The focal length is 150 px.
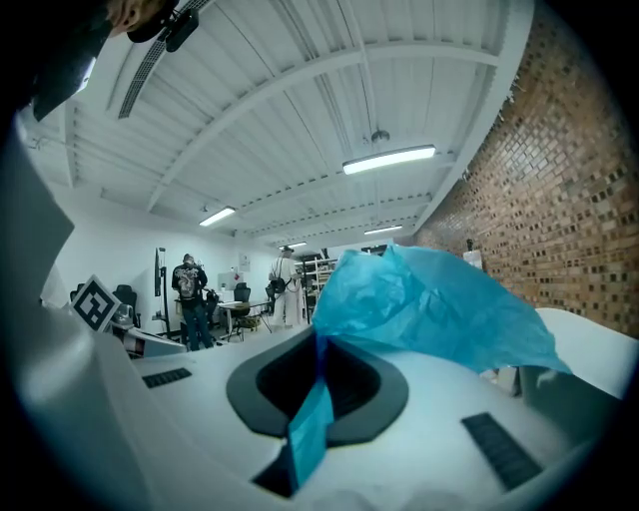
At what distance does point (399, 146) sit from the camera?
66.54 inches

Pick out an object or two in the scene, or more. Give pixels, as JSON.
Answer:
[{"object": "bag", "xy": [438, 308]}]

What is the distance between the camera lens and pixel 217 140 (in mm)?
1364

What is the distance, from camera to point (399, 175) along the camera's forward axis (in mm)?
2342

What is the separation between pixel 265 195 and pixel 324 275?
11.015 ft

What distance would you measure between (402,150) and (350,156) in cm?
81.2

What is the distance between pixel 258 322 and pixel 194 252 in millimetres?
2501

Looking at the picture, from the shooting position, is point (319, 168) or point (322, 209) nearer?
point (319, 168)

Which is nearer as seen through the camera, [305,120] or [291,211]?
[305,120]

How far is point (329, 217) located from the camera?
3924 mm

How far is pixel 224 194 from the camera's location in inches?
98.46

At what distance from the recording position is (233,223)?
3.855 m

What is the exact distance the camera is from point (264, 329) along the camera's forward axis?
10.969 feet

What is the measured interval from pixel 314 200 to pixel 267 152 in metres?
1.539

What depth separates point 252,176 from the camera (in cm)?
218.0

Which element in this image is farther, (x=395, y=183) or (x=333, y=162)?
(x=395, y=183)

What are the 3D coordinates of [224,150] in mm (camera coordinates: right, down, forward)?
(-1292, -1373, 1543)

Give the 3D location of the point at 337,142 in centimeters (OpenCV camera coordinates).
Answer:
(21.0, -145.9, 169.0)
